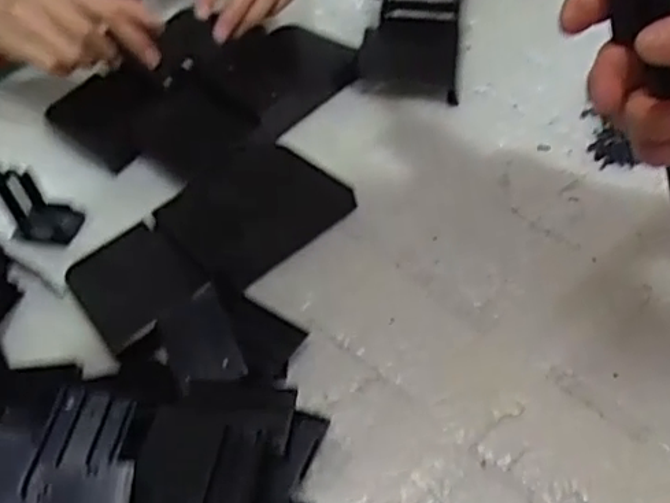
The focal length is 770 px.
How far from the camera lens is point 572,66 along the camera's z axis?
541 mm

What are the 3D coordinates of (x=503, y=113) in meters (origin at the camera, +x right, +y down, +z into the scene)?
(0.115, -0.094, 0.518)

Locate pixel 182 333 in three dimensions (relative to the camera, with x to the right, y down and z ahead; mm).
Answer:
(-80, 44, 421)

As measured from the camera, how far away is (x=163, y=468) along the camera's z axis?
13.64 inches

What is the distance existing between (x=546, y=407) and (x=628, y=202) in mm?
152

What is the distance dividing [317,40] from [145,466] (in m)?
0.337

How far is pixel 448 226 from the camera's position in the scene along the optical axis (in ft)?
1.501

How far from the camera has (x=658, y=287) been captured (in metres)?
0.414

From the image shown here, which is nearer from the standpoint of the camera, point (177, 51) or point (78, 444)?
point (78, 444)

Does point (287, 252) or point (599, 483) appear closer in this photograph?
point (599, 483)

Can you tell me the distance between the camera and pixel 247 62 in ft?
1.742

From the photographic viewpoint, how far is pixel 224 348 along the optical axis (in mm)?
407

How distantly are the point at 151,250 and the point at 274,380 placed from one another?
0.114m

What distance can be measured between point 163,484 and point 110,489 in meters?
0.022

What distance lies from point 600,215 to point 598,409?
13.1cm

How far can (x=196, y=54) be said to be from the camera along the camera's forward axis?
1.778ft

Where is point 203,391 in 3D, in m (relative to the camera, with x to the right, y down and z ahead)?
(-0.064, 0.069, 0.385)

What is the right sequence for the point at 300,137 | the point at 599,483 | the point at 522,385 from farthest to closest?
the point at 300,137
the point at 522,385
the point at 599,483

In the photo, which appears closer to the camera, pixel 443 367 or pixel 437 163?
pixel 443 367

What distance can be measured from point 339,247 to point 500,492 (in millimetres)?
175

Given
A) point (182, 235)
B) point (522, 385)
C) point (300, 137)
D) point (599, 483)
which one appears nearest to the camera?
point (599, 483)

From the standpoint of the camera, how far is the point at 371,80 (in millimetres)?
553

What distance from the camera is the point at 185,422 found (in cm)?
36.6
